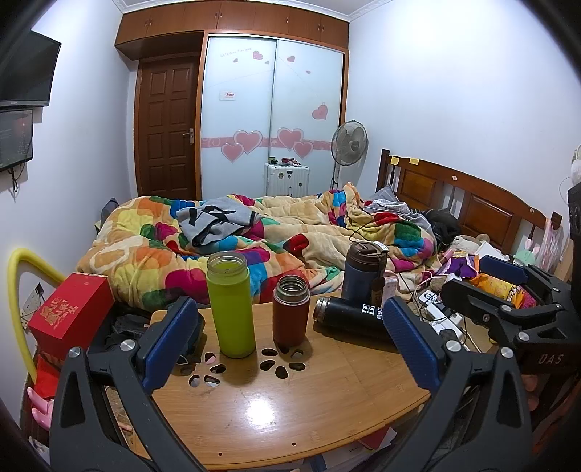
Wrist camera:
quick check: the small bamboo table at 276,406 or the dark blue lidded tumbler at 363,272 closer to cam?
A: the small bamboo table
B: the dark blue lidded tumbler
A
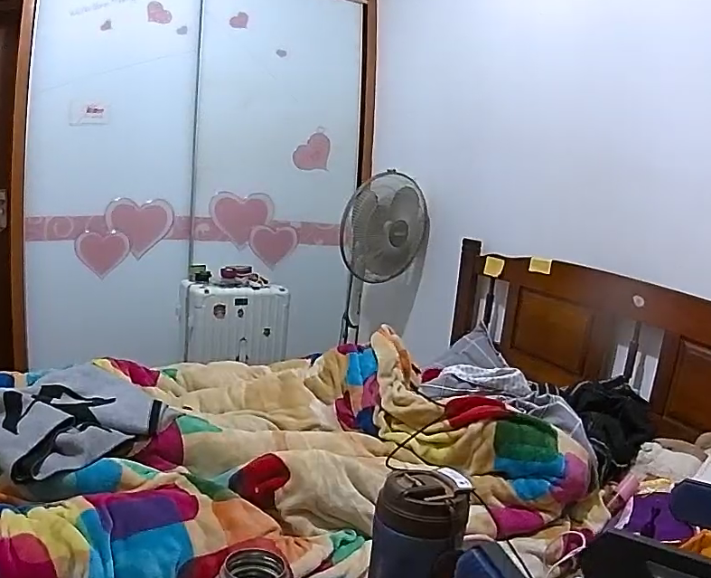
quick check: the spot at pixel 223,48 or the colourful blanket at 137,476 closer to cam?
A: the spot at pixel 223,48
B: the colourful blanket at 137,476
B
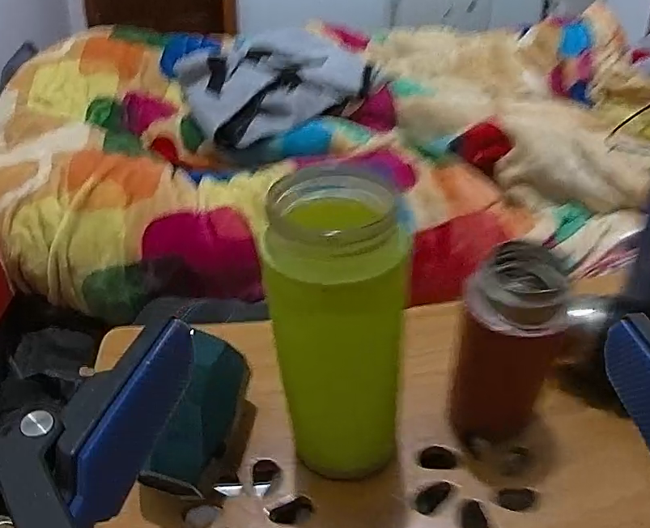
quick check: the spot at pixel 541,525 or the green cup at 337,326 closer to cam?
A: the green cup at 337,326
B: the spot at pixel 541,525
A
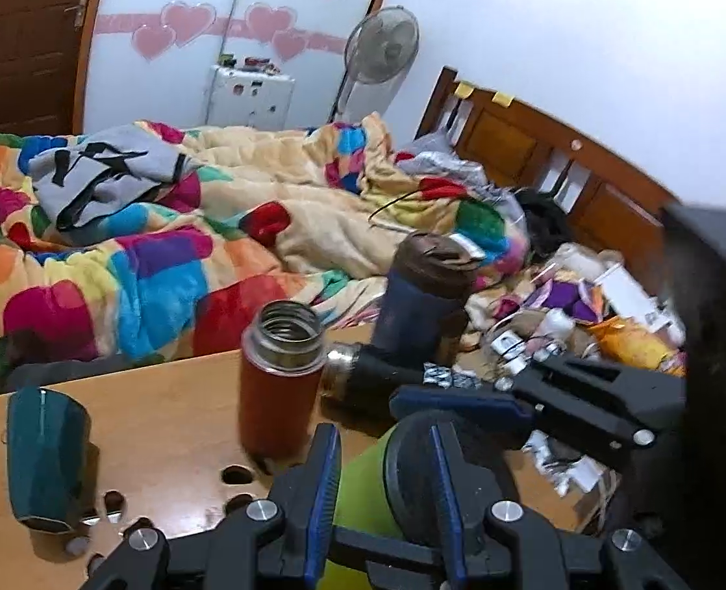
quick check: the dark blue flask at 421,299 or the open red thermos at 281,383 closer to cam?
A: the dark blue flask
B: the open red thermos
B
